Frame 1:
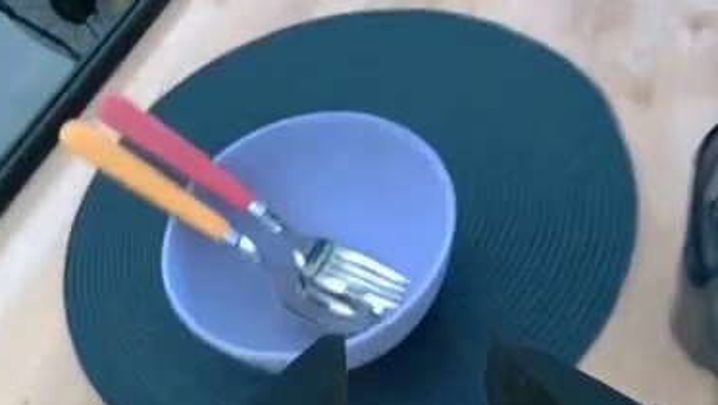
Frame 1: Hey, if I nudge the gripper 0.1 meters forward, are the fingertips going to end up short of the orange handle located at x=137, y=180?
yes
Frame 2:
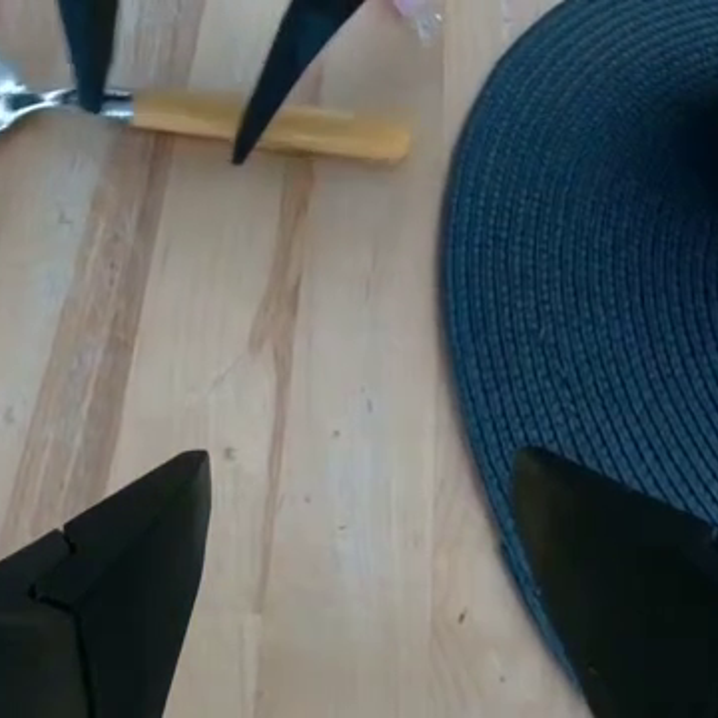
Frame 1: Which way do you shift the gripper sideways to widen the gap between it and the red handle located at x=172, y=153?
right
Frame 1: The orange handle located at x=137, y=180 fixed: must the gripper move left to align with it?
yes
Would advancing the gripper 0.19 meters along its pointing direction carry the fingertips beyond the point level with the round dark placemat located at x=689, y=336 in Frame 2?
yes
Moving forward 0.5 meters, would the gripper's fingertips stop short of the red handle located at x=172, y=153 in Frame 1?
no
